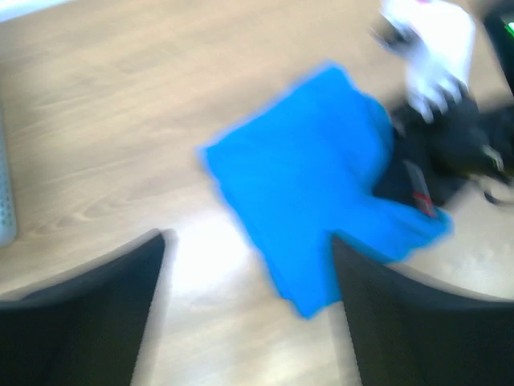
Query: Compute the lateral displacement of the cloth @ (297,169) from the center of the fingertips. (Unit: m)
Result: 0.054 meters right
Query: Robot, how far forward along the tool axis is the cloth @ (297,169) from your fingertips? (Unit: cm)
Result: 19.2 centimeters
